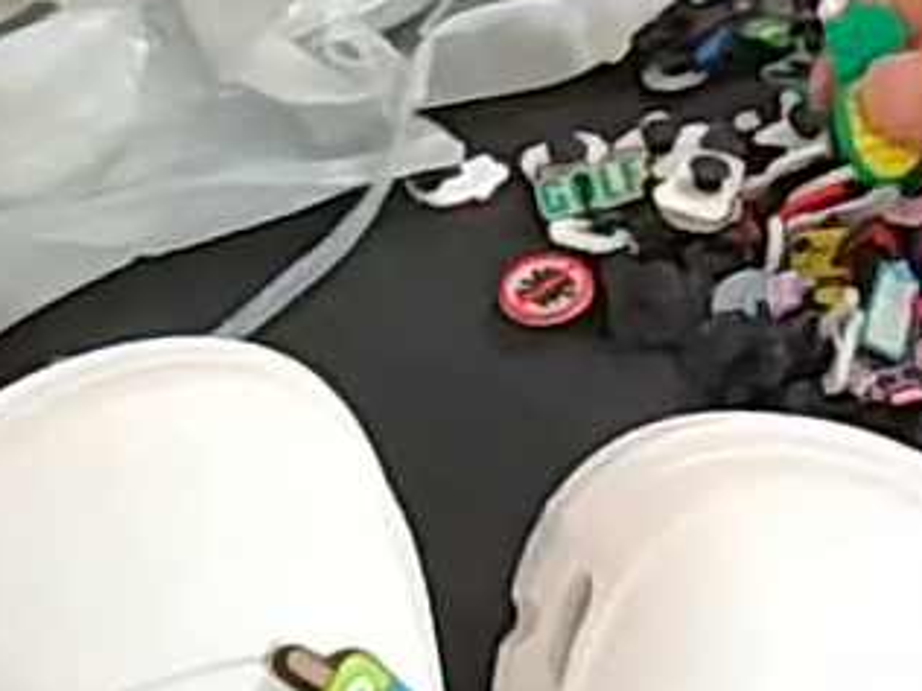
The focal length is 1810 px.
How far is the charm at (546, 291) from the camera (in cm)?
48.0
